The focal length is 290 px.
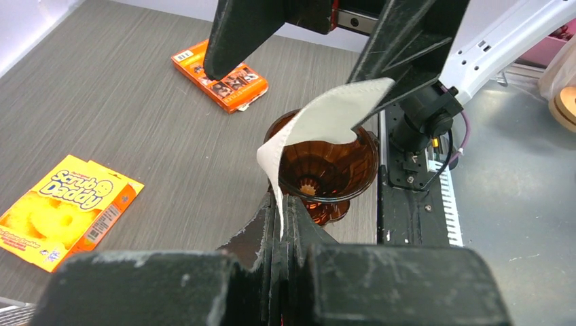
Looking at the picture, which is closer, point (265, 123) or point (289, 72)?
point (265, 123)

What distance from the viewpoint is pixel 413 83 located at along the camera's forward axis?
0.162 metres

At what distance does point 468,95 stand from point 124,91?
0.581 metres

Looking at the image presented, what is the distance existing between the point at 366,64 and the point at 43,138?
556mm

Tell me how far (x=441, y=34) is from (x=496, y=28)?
0.329 meters

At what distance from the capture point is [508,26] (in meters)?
0.378

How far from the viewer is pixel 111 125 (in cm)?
50.4

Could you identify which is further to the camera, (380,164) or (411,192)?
(380,164)

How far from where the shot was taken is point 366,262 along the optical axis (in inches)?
1.30

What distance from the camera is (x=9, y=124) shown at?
0.480 m

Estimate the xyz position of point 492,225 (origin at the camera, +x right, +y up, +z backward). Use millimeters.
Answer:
(340, -102, -482)

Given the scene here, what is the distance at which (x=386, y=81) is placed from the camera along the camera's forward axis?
0.448 ft

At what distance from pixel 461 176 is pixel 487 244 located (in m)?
0.126

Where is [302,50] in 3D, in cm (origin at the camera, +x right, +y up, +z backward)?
(3.4, 26.2, -67.9)

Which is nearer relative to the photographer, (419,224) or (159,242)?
(159,242)

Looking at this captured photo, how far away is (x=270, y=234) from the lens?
0.295 feet

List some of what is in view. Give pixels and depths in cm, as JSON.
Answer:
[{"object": "dripper", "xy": [323, 163], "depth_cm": 32.3}, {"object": "filter", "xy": [326, 112], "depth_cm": 12.3}]

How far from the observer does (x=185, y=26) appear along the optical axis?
2.216ft
